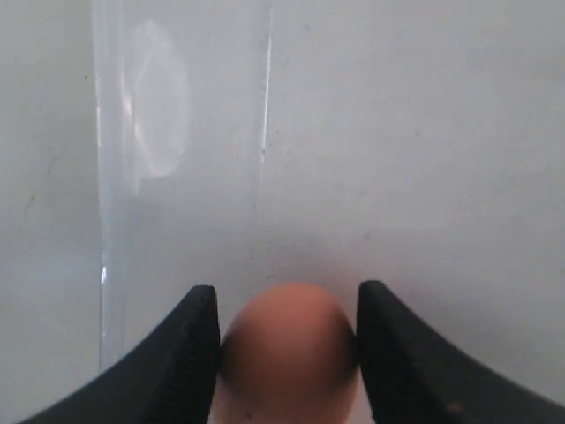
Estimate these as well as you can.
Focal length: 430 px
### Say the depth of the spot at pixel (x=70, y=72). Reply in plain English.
The z-distance from the camera to the spot at pixel (x=70, y=72) is 236 mm.

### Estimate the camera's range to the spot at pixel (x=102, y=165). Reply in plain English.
The camera sees the spot at pixel (x=102, y=165) at a depth of 228 mm.

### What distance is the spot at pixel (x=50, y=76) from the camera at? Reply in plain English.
From the viewpoint of this photo, the spot at pixel (x=50, y=76) is 251 mm away.

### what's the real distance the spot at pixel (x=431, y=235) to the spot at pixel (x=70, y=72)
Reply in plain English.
A string stretched from the spot at pixel (x=431, y=235) to the spot at pixel (x=70, y=72) would measure 207 mm.

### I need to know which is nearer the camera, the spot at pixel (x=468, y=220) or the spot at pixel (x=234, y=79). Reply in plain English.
Between the spot at pixel (x=468, y=220) and the spot at pixel (x=234, y=79), the one more in the foreground is the spot at pixel (x=468, y=220).

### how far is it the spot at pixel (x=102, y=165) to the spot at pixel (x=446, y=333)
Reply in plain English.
Taking depth into account, the spot at pixel (x=102, y=165) and the spot at pixel (x=446, y=333) are 182 mm apart.

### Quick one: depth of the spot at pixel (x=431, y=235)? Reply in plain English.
In this image, the depth of the spot at pixel (x=431, y=235) is roughly 124 mm.

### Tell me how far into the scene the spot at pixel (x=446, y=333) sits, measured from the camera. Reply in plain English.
Along the camera's viewing axis, the spot at pixel (x=446, y=333) is 126 mm out.

